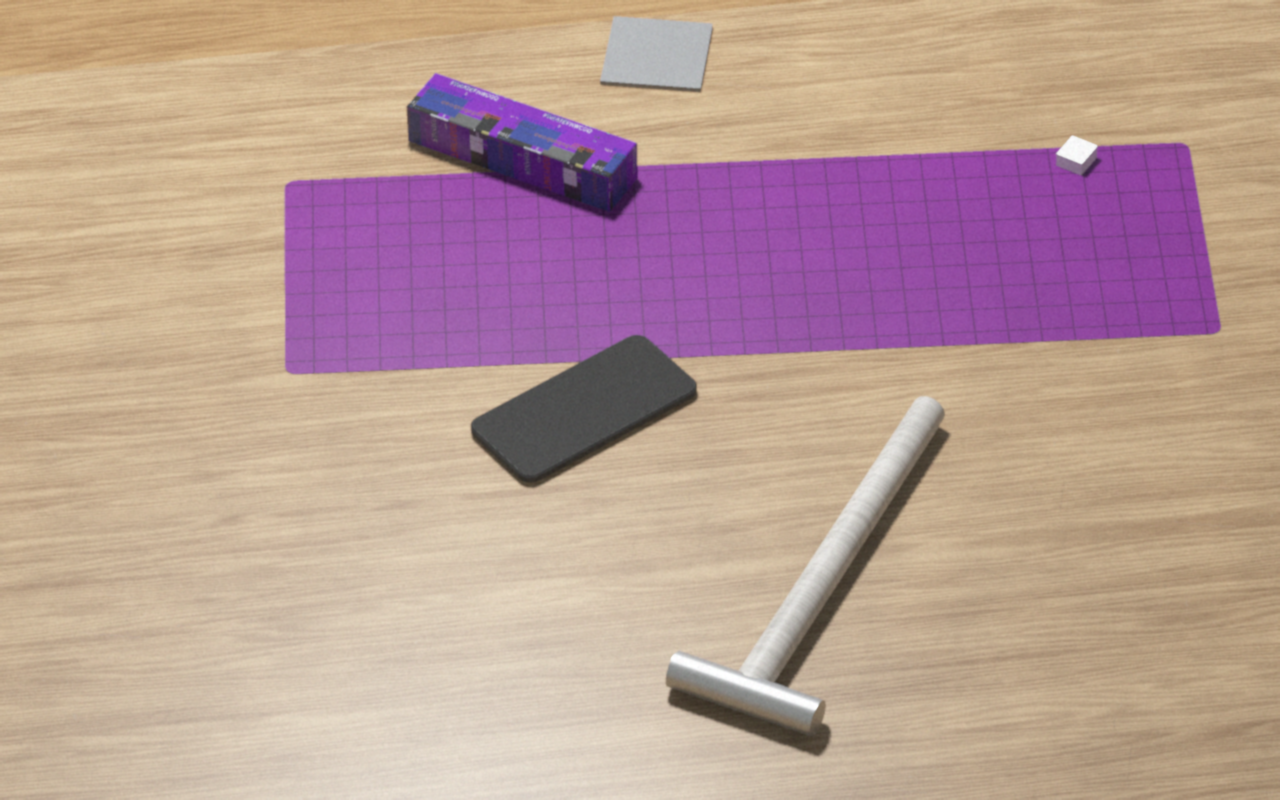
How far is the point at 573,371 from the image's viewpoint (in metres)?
4.180

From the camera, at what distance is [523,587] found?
4.034 meters

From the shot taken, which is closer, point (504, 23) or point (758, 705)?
point (758, 705)

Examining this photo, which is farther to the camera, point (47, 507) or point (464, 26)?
point (464, 26)

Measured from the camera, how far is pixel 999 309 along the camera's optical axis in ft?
13.888

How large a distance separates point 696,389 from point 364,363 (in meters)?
0.247

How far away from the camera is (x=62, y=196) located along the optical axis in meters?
4.342

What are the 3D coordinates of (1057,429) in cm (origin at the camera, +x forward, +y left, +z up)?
(414.1, -30.3, -2.1)

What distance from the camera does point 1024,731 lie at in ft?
12.881

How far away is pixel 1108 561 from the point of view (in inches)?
159.18

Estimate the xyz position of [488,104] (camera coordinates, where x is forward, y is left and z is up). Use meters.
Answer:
(4.354, 0.116, 0.226)

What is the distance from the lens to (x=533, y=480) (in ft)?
13.469

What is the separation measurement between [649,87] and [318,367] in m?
0.395

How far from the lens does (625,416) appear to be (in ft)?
13.599

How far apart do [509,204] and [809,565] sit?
464mm

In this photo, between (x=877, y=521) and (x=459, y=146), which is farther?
(x=459, y=146)

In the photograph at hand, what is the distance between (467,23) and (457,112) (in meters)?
1.366
